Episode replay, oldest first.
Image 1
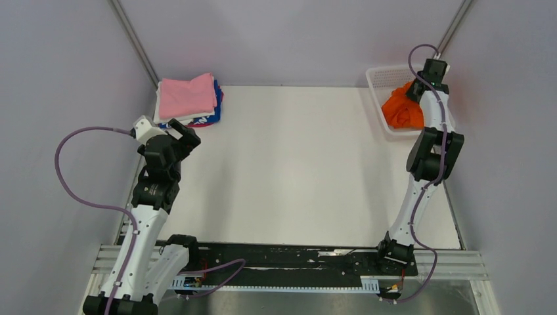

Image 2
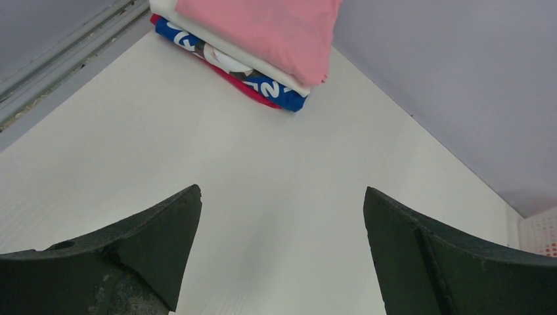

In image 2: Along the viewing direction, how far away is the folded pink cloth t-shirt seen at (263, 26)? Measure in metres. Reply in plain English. Around 0.381 m.
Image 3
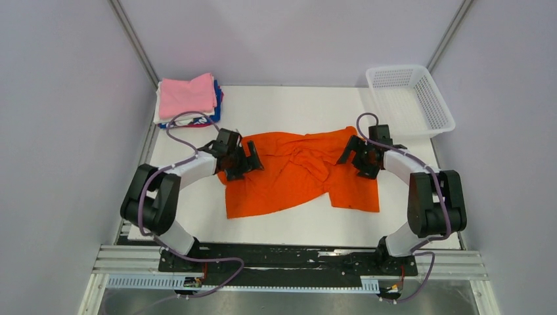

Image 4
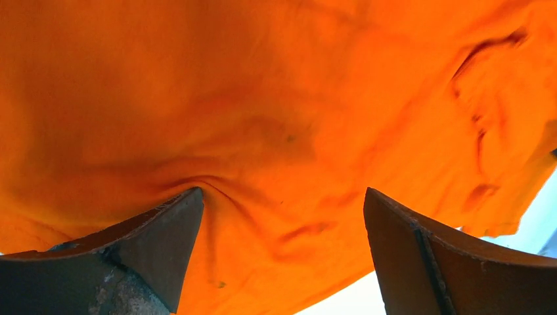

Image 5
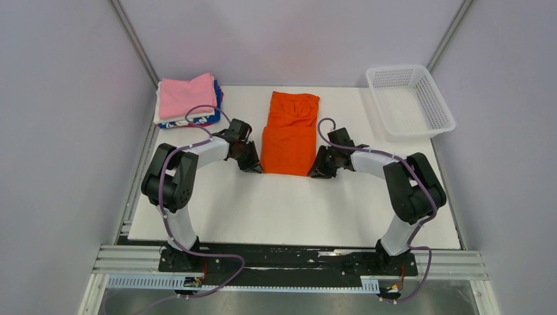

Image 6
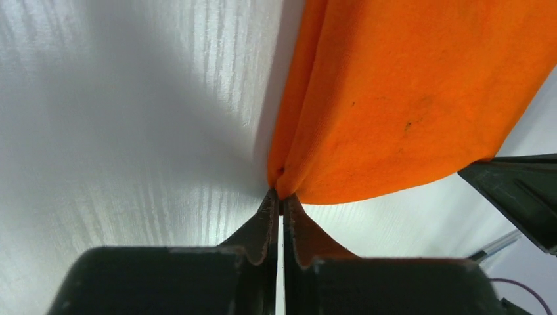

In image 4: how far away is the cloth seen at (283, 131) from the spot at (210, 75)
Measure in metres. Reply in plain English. Straight line: 0.050 m.
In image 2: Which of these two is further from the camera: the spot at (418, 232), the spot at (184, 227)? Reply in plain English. It would be the spot at (184, 227).
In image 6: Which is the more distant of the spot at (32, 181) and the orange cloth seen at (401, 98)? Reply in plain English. I'd go with the orange cloth seen at (401, 98).
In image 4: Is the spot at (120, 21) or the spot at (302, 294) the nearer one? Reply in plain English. That would be the spot at (120, 21).
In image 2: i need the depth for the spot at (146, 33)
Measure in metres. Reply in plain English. Roughly 0.415 m from the viewpoint.
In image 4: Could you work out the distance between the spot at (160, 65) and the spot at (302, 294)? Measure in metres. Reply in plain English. Looks like 0.212 m.
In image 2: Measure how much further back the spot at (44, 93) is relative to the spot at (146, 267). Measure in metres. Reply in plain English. It's 0.249 m deeper.
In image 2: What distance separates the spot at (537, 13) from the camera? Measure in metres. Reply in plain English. 0.428 m, roughly.
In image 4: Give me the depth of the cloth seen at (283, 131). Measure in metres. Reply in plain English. I'd estimate 0.156 m.
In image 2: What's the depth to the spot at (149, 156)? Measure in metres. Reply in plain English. Around 0.357 m.
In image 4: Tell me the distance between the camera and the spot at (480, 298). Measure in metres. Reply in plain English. Around 0.062 m.
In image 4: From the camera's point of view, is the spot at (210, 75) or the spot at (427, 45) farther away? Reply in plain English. Looks like the spot at (427, 45).
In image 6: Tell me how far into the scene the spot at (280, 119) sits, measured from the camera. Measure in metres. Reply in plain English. Somewhere near 0.123 m.
